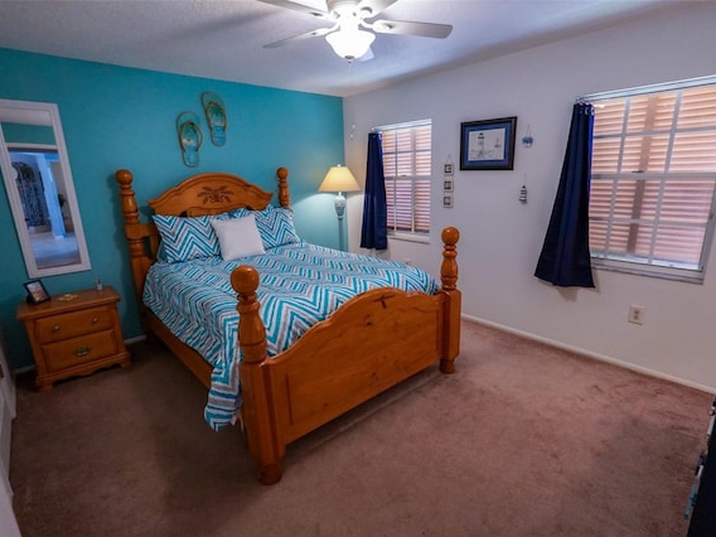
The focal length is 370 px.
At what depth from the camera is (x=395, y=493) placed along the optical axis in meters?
1.58

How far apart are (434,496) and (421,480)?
87 mm

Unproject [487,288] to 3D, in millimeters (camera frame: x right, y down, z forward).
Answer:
(1131, 170, 3179)

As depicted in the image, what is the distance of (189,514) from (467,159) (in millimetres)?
2946

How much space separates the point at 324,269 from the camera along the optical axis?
2496 millimetres

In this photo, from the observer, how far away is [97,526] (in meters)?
1.49

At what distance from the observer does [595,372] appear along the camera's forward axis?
2426 millimetres

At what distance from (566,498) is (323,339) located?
4.05ft

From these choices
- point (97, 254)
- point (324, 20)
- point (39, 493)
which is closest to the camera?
point (39, 493)

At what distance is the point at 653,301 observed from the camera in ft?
7.49

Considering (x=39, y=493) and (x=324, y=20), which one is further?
(x=324, y=20)

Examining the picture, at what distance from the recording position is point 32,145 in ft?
8.35

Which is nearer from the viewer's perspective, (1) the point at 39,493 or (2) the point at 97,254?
(1) the point at 39,493

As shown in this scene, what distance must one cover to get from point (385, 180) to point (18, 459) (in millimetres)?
3396

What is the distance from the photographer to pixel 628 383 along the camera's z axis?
229 cm

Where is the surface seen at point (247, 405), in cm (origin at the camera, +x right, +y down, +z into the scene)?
(-48, 60, 161)

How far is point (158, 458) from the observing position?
1.83m

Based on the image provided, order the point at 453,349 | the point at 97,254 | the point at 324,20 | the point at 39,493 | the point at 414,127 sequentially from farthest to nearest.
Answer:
the point at 414,127
the point at 97,254
the point at 453,349
the point at 324,20
the point at 39,493

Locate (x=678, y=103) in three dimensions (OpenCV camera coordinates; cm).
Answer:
(185, -95, 208)

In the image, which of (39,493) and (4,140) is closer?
(39,493)

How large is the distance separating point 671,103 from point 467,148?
1.32 m

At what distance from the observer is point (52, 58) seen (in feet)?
8.27

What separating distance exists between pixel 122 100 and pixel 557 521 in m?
3.68
